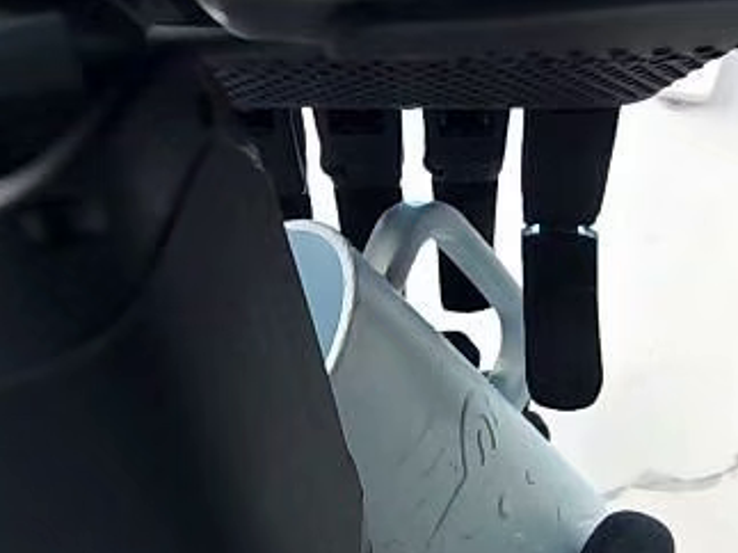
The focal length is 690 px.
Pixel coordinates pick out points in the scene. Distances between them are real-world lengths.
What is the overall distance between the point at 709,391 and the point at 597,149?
1.439ft

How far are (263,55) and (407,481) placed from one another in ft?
0.243

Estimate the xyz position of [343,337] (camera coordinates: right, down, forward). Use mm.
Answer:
(-4, 9, 105)

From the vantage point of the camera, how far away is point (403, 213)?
153mm

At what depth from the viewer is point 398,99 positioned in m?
0.095

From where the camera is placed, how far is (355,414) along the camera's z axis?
0.106m

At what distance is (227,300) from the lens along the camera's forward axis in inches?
2.40

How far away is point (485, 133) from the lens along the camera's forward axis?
152mm

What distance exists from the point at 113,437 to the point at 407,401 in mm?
65

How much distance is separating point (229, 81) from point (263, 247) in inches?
1.08

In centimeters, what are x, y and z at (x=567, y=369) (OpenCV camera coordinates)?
(4.5, 2.1, 15.3)

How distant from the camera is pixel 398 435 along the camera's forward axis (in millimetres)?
115

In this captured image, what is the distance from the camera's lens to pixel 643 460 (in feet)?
1.694

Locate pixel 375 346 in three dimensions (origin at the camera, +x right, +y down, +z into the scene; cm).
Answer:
(0.1, 1.1, 10.9)

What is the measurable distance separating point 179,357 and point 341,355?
0.159 ft

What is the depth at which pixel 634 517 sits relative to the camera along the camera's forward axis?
5.90 inches

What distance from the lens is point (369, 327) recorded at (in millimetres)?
109
